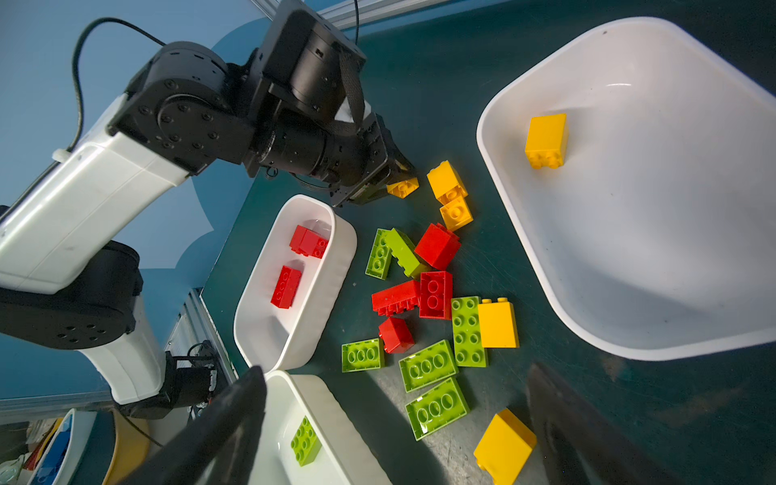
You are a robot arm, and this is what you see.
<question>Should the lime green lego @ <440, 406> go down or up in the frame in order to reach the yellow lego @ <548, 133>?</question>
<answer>Up.</answer>
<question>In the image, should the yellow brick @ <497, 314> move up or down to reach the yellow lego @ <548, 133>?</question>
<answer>Up.</answer>
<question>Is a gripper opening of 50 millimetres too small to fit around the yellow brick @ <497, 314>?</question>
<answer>No.</answer>
